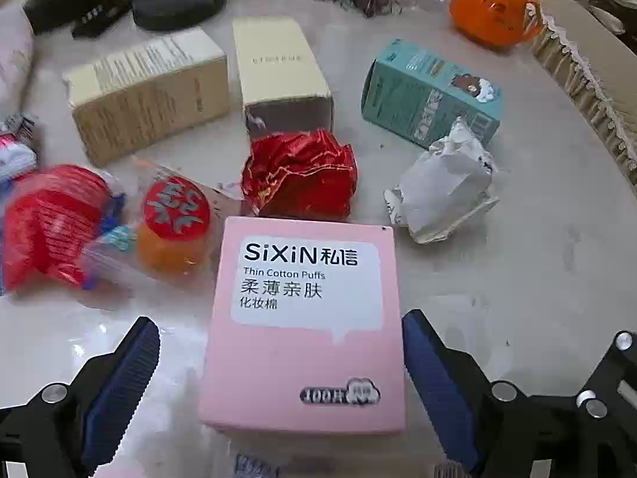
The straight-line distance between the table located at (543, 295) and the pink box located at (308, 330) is 157 millimeters.
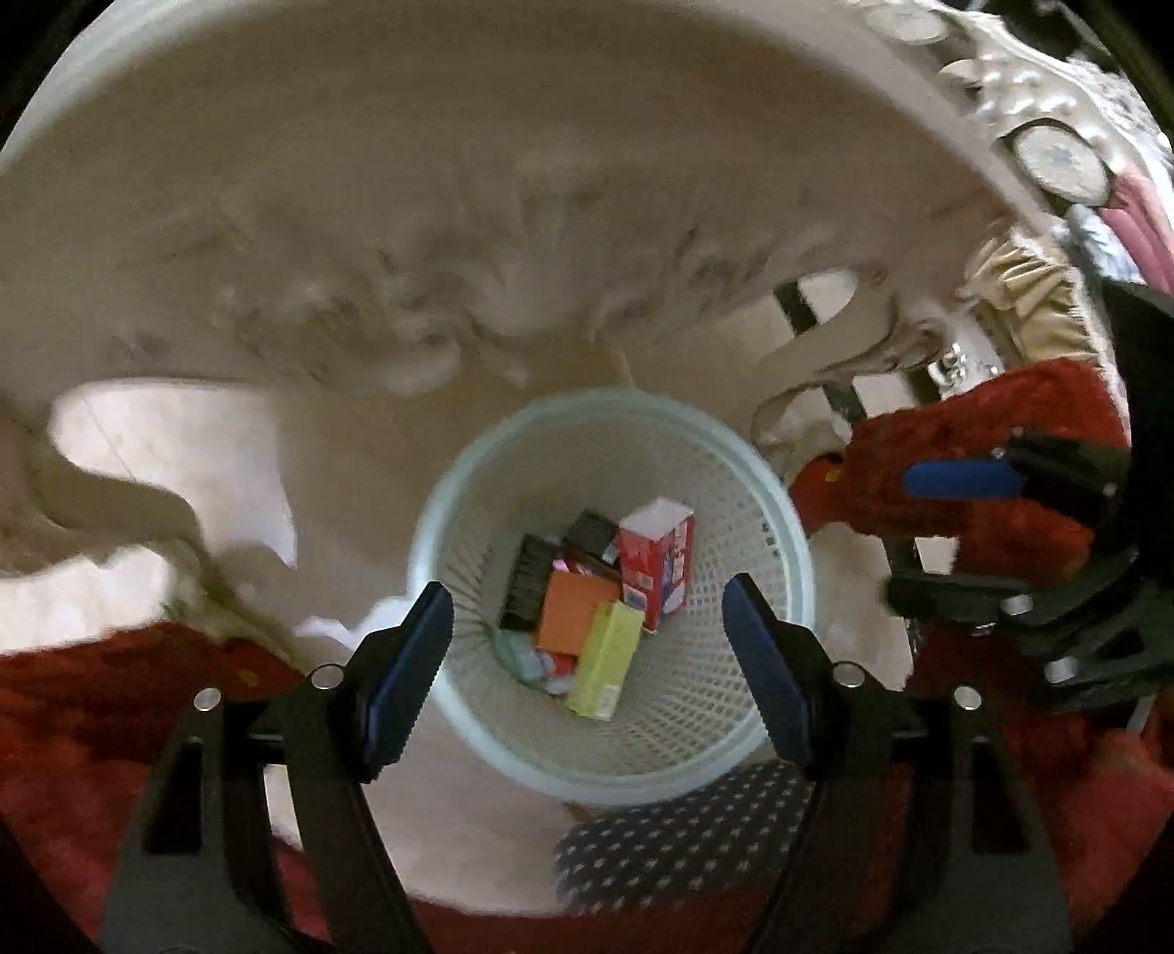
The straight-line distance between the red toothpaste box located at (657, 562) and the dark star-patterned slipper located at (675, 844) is 214 millimeters.
